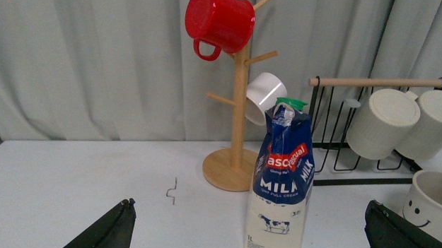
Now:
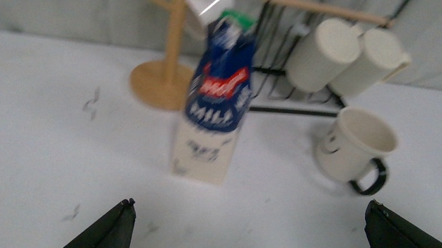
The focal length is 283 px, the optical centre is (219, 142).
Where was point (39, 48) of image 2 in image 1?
[130, 150]
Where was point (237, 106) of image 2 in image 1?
[302, 178]
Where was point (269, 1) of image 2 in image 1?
[318, 85]
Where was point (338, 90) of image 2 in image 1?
[406, 154]
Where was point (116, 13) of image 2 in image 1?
[189, 115]
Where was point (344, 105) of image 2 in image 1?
[417, 169]
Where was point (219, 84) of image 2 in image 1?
[281, 159]
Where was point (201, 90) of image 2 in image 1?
[266, 167]
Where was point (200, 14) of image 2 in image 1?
[258, 105]
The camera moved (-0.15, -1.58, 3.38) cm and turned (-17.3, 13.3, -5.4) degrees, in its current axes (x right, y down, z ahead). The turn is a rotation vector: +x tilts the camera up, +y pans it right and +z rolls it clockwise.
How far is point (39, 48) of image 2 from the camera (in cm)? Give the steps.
Same point in image 1: (130, 150)
Lens distortion: small
Corrected for the turn = (130, 150) rotated by (17.3, -13.3, 5.4) degrees = (48, 45)
Shift in x = 48 − 39 = 9 px, too small to triangulate
Estimated depth ≈ 48.3 cm
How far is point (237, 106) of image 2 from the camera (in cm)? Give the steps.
Same point in image 1: (302, 178)
Lens distortion: small
Corrected for the turn = (302, 178) rotated by (17.3, -13.3, 5.4) degrees = (234, 96)
Shift in y = 96 − 106 = -10 px
Pixels from centre = 96 − 142 = -46 px
Depth = (focal length × move down − pixels from centre × move ahead) / shift = (283 × (-1.58) − (-46) × 3.38) / (-10) = (-447.14 − (-155.48)) / (-10) = -291.66 / (-10) = 29.2 cm
